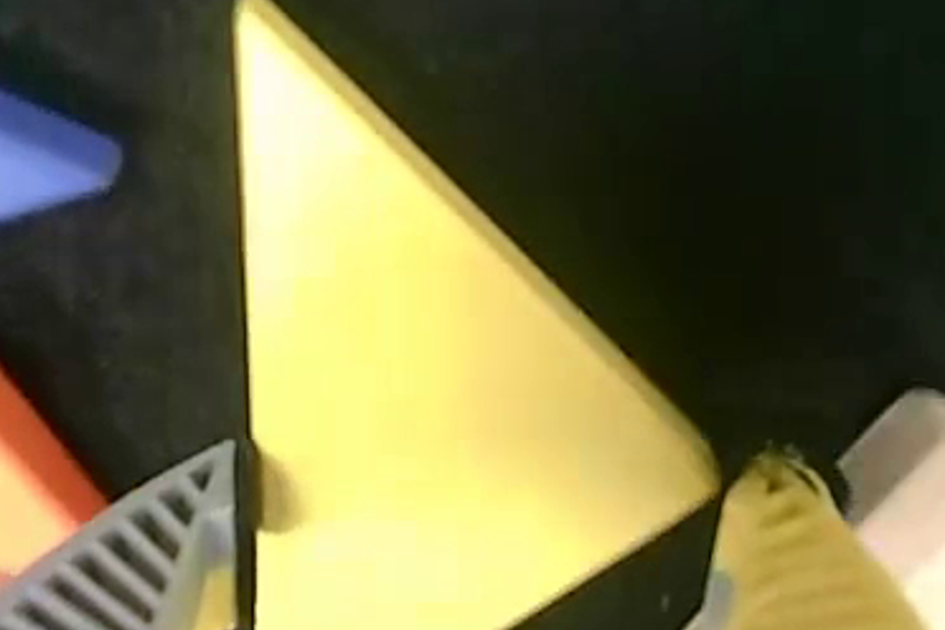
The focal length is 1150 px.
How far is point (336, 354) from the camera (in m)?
0.11
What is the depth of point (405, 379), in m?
0.11
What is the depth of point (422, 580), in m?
0.13
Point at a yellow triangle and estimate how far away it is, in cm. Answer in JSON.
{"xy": [463, 445], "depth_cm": 11.8}
